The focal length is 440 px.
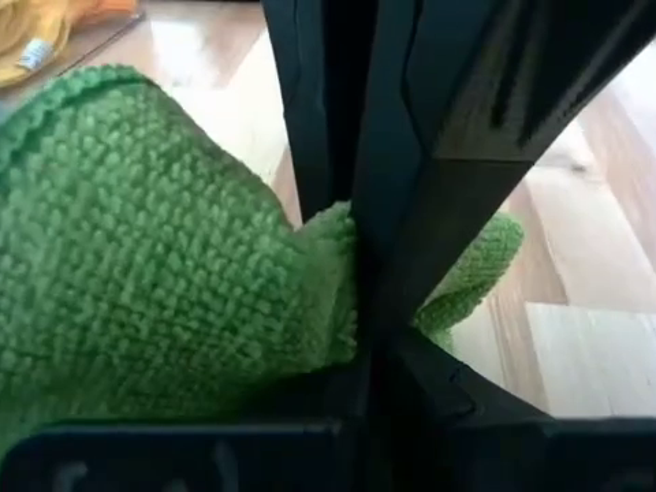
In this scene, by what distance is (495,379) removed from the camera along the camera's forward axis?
113 mm

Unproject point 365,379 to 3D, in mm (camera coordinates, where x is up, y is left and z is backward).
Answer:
(-22, -6, -71)

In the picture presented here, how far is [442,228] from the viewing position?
61 mm

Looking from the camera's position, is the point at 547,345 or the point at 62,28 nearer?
the point at 547,345

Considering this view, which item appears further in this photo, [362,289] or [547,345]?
[547,345]

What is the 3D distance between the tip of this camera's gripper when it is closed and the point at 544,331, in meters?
0.053

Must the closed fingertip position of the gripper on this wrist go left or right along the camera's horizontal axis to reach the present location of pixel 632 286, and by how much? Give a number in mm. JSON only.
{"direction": "right", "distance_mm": 83}

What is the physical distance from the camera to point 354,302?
0.068 metres

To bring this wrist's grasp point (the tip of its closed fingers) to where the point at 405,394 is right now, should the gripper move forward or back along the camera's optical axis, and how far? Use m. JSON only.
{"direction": "back", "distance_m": 0.036}

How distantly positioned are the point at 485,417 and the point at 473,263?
3.8 centimetres

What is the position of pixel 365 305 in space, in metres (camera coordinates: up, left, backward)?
(-0.009, -0.006, -0.068)

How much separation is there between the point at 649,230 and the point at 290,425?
166 mm

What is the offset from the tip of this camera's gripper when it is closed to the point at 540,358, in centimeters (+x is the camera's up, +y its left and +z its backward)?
(-1.0, -4.6, -0.8)

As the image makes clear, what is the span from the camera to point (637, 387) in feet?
0.363

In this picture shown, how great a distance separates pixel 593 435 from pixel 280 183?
153 millimetres

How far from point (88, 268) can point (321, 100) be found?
38 millimetres

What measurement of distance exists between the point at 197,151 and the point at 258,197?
0.035 ft

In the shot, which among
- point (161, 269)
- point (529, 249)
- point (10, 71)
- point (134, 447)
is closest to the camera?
point (134, 447)

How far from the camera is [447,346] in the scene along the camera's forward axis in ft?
0.379

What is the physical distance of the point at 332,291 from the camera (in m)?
0.064

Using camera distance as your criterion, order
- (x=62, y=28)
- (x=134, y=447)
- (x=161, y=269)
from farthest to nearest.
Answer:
(x=62, y=28)
(x=161, y=269)
(x=134, y=447)

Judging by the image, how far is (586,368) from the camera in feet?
0.376

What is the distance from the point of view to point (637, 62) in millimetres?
252

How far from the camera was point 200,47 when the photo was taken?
0.902 feet

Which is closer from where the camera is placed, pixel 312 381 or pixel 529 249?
pixel 312 381

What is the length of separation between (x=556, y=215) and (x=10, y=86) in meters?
0.267

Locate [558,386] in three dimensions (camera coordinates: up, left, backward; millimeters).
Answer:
(-36, -59, -111)
